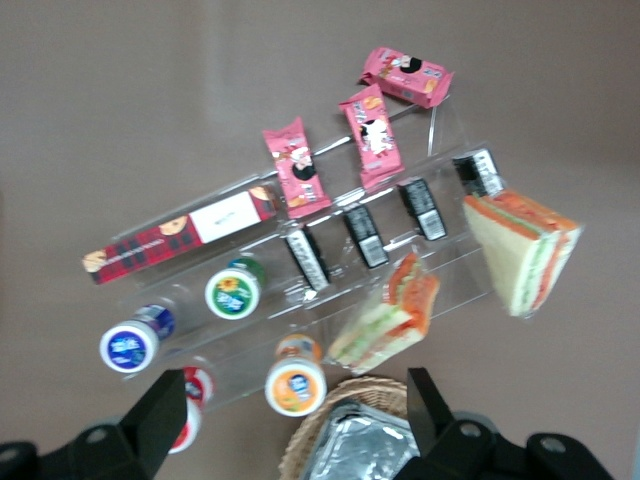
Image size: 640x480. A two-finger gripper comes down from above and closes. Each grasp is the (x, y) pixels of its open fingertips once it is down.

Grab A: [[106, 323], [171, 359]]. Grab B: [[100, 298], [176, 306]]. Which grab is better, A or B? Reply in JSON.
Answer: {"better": "A", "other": "misses"}

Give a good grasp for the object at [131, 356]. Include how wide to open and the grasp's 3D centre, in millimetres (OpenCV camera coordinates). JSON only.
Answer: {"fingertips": [[115, 314], [164, 365]], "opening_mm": 81, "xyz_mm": [-213, 115, 443]}

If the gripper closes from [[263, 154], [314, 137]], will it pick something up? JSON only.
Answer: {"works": true}

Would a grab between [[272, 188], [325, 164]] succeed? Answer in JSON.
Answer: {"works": false, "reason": "blocked"}

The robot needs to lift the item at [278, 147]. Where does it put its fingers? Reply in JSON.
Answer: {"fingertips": [[269, 160], [312, 143]]}

